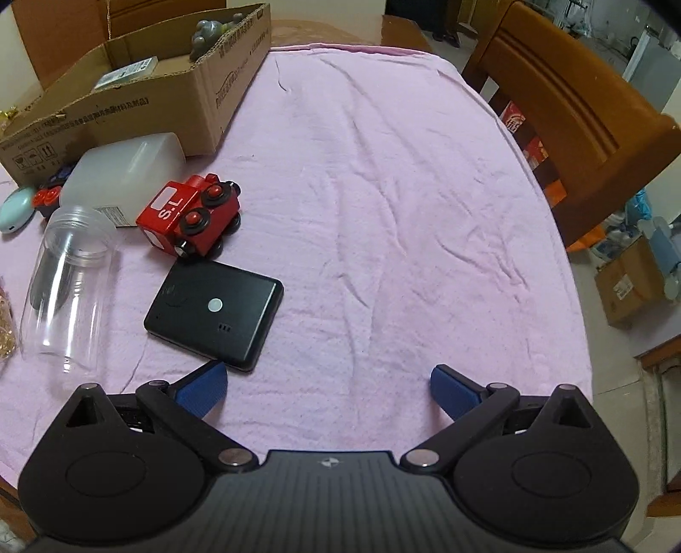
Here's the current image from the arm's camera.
Q: the depth at the surface at x=462, y=47? Answer in a sentence.
A: The estimated depth of the surface at x=462, y=47 from the camera is 2247mm.
Q: Depth estimate for the surface at x=417, y=346, please. Answer in a sentence.
A: In camera coordinates, the surface at x=417, y=346 has a depth of 158mm.
Q: How far off is the red train at x=192, y=215 from whoever took this picture? Answer in a sentence.
A: The camera is separated from the red train at x=192, y=215 by 156mm.
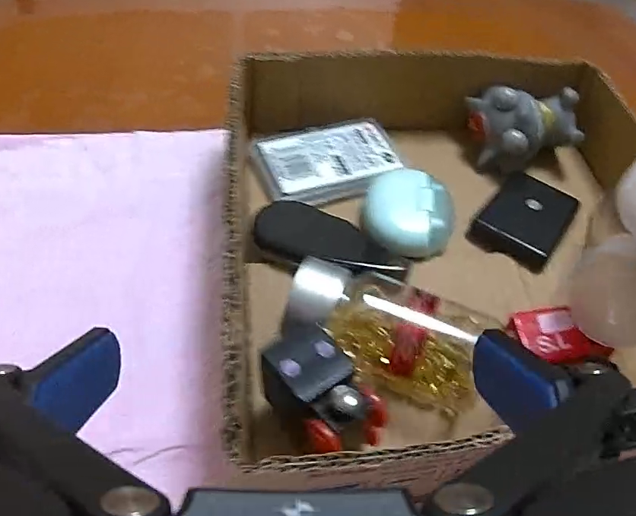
Q: the depth at the pale mint round case at x=407, y=215? Answer in a sentence.
A: The estimated depth of the pale mint round case at x=407, y=215 from the camera is 301mm.
Q: Depth estimate for the flat black square block at x=525, y=211, please. Answer in a sentence.
A: In camera coordinates, the flat black square block at x=525, y=211 has a depth of 324mm.
Q: How far off is the grey printed packet at x=323, y=162 from whoever took this picture? Answer in a sentence.
A: The camera is separated from the grey printed packet at x=323, y=162 by 337mm.
